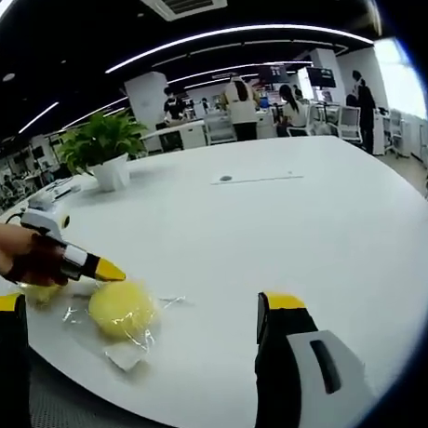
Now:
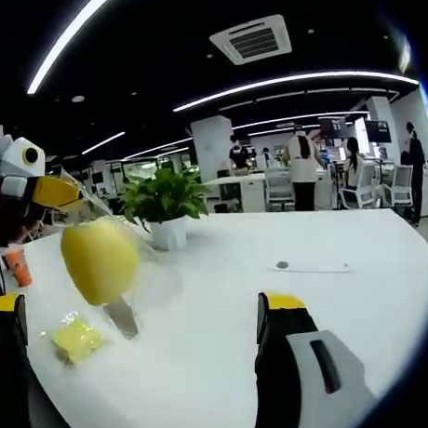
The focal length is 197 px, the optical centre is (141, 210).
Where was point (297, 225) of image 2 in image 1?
[237, 151]
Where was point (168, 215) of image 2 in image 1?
[108, 155]
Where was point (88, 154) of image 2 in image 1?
[25, 132]
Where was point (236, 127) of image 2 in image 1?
[171, 81]
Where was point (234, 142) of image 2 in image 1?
[169, 95]
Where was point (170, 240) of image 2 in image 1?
[115, 180]
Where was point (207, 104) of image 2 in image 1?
[139, 62]
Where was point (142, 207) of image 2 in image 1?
[82, 153]
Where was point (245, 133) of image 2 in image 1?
[181, 86]
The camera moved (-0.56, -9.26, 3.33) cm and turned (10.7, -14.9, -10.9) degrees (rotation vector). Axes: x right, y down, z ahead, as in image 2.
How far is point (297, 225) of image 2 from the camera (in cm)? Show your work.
In image 1: (237, 151)
Lens distortion: too large to triangulate
Depth by eye ≈ 64.8 cm
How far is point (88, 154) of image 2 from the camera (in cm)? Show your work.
In image 1: (25, 132)
Lens distortion: too large to triangulate
Depth by eye ≈ 619.5 cm
